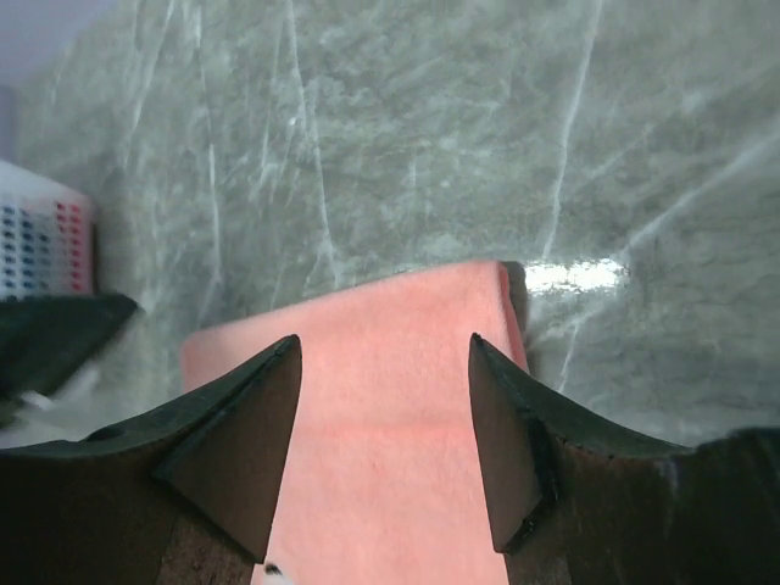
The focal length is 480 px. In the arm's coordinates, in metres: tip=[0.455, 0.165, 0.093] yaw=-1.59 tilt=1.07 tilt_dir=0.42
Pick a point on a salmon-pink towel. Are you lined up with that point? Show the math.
Salmon-pink towel: at (383, 499)
Going straight down, the gripper lands at: (499, 338)
Gap right in the image ≈ -0.067 m
Gap up in the image ≈ -0.085 m
Image right, in the arm's axes = (cos(yaw), sin(yaw)) = (cos(-1.59), sin(-1.59)) = (-0.019, -1.000)
Image up, in the arm's axes = (-sin(yaw), cos(yaw)) = (1.000, -0.019)
Move = gap right * image right + gap up * image up = -0.067 * (-0.019, -1.000) + (-0.085) * (1.000, -0.019) = (-0.084, 0.069) m
New position = tip + move = (0.455, 0.165) + (-0.084, 0.069) = (0.371, 0.234) m
Length of the move = sqrt((-0.084)^2 + 0.069^2) = 0.109 m
Lined up (within 0.02 m)? 0.109 >= 0.02, so no
